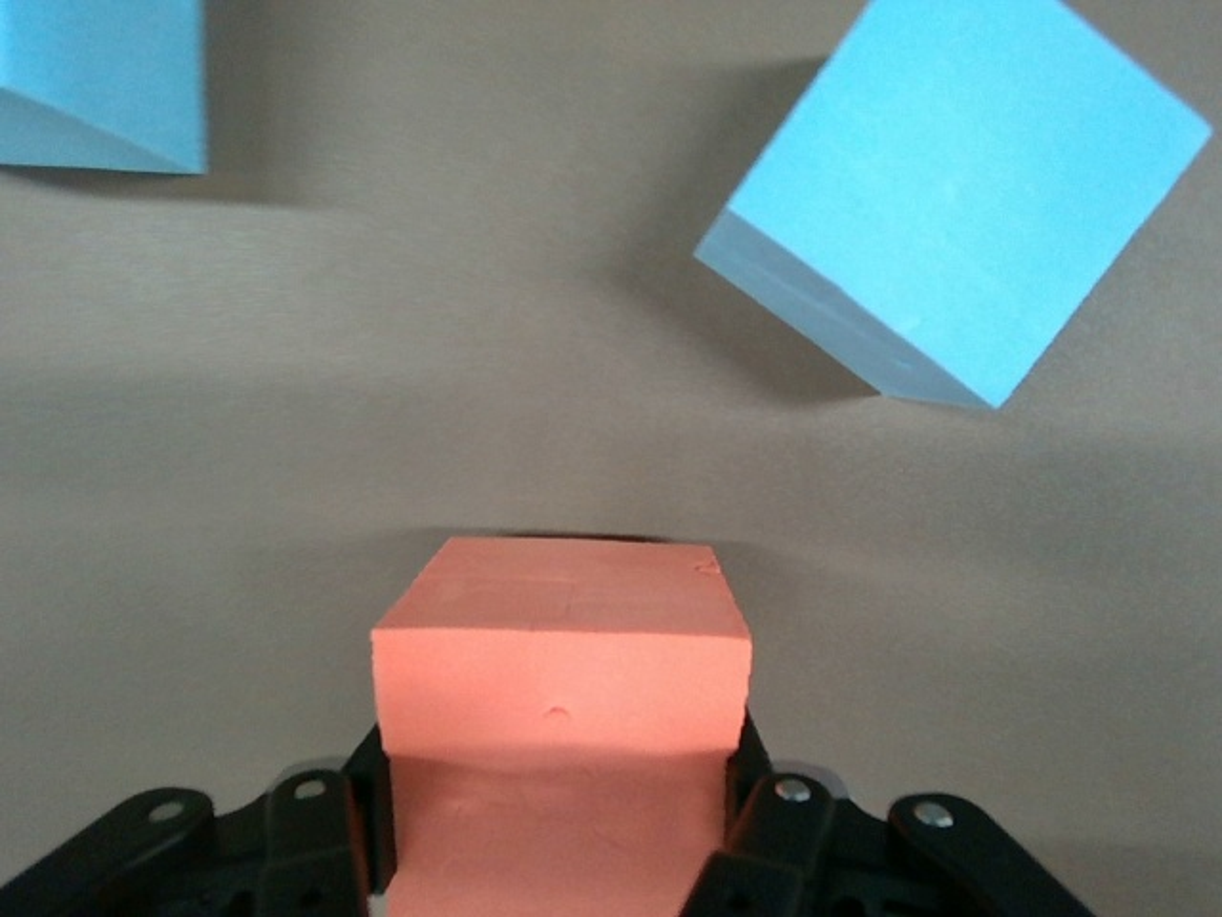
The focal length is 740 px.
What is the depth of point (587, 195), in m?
0.184
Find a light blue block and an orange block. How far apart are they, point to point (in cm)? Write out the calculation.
Light blue block: at (978, 151), depth ≈ 12.6 cm
Orange block: at (562, 677), depth ≈ 11.8 cm
Gap in the image plane ≈ 11.2 cm
Depth gap = 12.6 - 11.8 = 0.8 cm
Distance = √(gap in the image plane² + depth gap²) = √(11.2² + 0.8²) = 11.2 cm
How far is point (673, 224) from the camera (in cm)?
18.5
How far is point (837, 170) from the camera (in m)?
0.126
